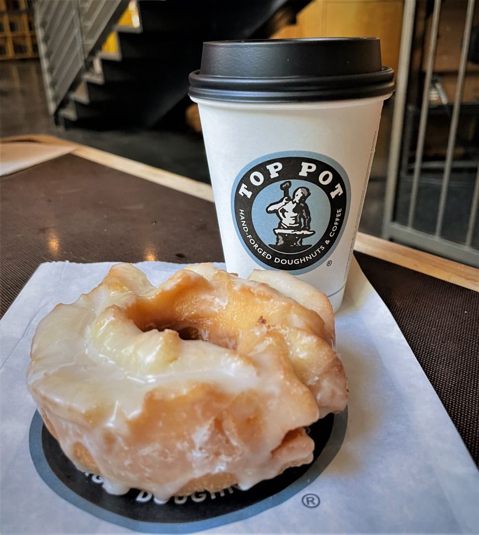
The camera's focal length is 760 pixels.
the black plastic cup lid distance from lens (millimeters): 311
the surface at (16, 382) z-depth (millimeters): 324
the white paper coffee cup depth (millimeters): 331
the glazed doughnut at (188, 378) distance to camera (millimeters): 264
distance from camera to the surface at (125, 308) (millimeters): 292
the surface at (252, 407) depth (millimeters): 260
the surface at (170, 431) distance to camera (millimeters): 258
